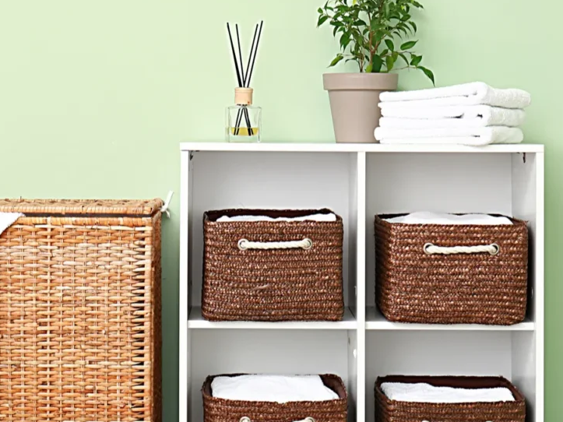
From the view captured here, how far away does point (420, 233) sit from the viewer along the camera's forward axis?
2032 millimetres

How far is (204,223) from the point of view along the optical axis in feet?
6.78

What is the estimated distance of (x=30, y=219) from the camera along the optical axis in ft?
6.55

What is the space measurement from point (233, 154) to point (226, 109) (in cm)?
13

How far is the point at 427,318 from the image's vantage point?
6.74 feet

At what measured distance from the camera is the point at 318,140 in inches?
92.1

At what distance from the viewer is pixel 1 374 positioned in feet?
6.61

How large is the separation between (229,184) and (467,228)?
2.04 ft

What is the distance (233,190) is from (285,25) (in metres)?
0.43

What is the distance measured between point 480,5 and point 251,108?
63 cm

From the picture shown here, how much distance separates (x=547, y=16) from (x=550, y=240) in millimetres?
559

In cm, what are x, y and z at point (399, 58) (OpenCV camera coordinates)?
(30, -38, 235)

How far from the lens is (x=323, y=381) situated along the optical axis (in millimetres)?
2254

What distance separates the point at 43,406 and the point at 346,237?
830 mm

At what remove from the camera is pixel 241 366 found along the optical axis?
7.68 feet

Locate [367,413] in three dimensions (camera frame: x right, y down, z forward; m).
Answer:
(0.22, 0.51, 2.34)

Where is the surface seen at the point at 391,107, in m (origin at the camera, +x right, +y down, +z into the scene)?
(0.25, -0.23, 2.12)

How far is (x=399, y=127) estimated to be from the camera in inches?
82.9
